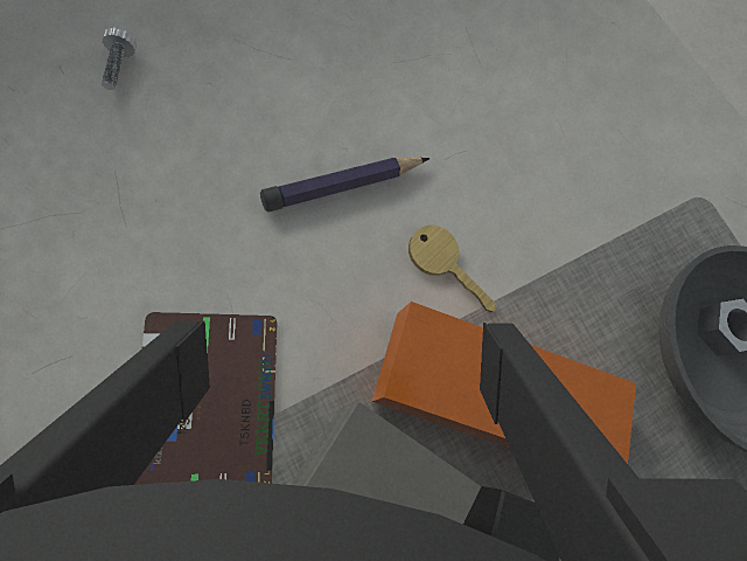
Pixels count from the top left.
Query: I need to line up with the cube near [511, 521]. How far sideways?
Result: 6 centimeters right
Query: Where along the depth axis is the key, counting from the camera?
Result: 25 centimeters
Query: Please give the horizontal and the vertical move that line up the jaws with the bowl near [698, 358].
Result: 18 centimeters right / 4 centimeters down
